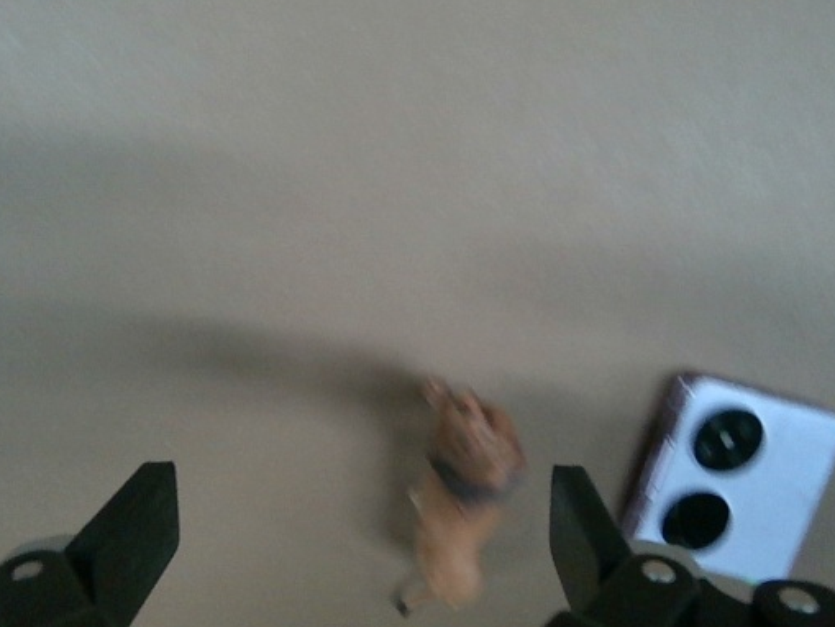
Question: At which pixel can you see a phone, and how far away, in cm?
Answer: 737,480, 27.5 centimetres

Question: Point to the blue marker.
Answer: I don't see the blue marker anywhere in the frame.

